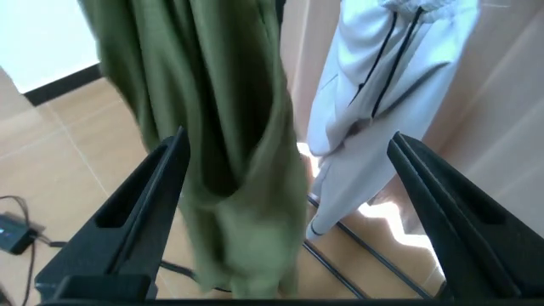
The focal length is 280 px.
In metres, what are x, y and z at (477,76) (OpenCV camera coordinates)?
(0.430, -0.164, 0.565)

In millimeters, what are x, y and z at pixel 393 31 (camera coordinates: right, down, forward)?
(151, -152, 336)

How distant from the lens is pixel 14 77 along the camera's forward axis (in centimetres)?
149.5

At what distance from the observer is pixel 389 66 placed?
34.3 cm

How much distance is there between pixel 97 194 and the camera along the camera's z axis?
3.876 feet

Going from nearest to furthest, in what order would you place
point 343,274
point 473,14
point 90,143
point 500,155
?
point 473,14 → point 500,155 → point 343,274 → point 90,143

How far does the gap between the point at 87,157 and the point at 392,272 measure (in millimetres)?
1402

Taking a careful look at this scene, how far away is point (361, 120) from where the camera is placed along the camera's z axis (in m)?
0.460

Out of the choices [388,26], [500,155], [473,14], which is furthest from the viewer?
[500,155]

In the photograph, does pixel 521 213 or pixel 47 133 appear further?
pixel 47 133

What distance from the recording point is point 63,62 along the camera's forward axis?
158.3 cm

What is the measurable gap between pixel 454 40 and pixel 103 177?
136.8cm

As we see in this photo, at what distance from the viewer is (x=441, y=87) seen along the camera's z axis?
0.931ft

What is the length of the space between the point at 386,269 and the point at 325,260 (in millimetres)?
217

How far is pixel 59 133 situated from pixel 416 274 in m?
1.730

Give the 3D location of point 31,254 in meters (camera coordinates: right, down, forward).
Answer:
(-0.907, 0.377, 1.025)

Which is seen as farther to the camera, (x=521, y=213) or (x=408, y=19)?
(x=521, y=213)

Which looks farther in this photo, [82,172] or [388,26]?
[82,172]

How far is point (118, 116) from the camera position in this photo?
144.8 cm

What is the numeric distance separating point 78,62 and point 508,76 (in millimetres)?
1998

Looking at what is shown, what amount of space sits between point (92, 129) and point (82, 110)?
169mm

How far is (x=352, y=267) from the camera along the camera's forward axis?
972 millimetres

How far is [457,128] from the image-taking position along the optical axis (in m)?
0.664
